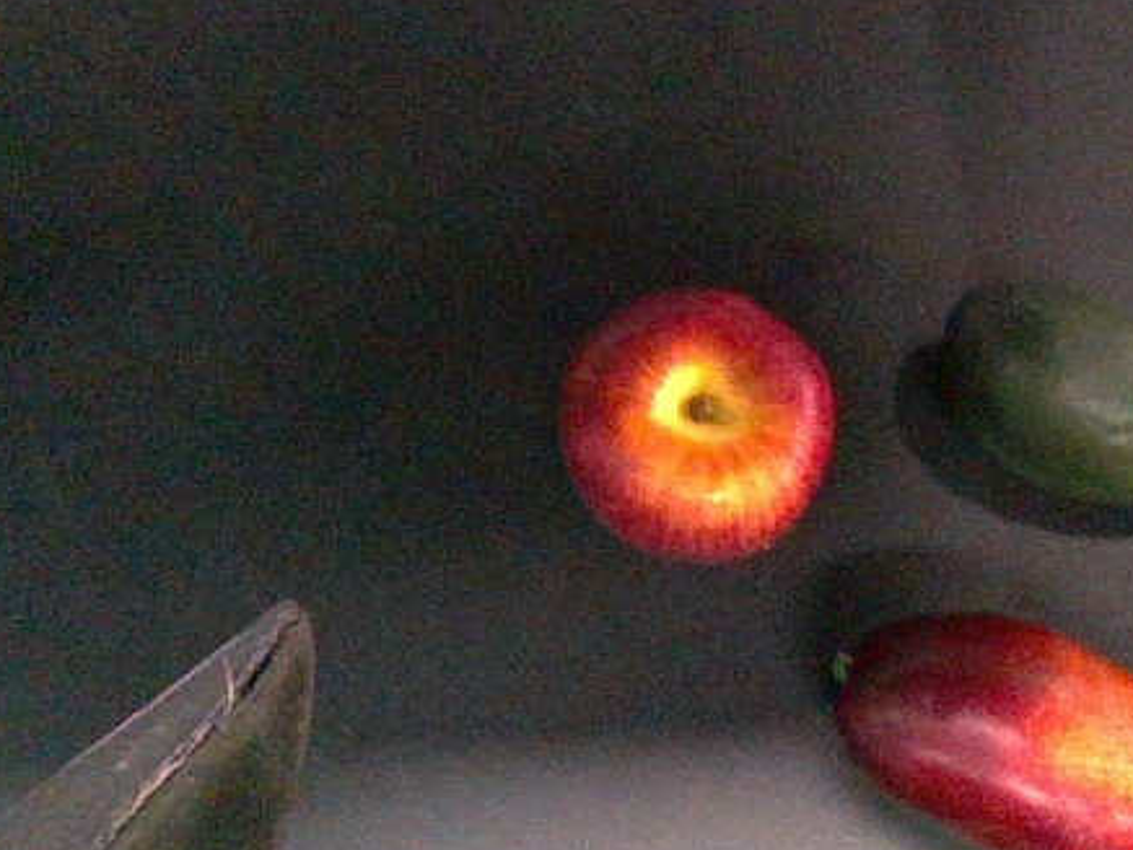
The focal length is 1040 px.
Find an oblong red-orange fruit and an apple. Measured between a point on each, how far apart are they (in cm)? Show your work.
Oblong red-orange fruit: pixel (1027, 755), depth ~ 26.0 cm
Apple: pixel (696, 421), depth ~ 29.0 cm
Gap across the image ~ 11.8 cm
Depth gap = 29.0 - 26.0 = 3.0 cm
Total distance = sqrt(gap across the image**2 + depth gap**2) = sqrt(11.8**2 + 3.0**2) = 12.2 cm
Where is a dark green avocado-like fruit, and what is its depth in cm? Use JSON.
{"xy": [1095, 400], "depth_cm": 30.0}
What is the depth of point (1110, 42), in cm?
39.1
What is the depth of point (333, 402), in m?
0.356
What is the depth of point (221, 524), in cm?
34.4
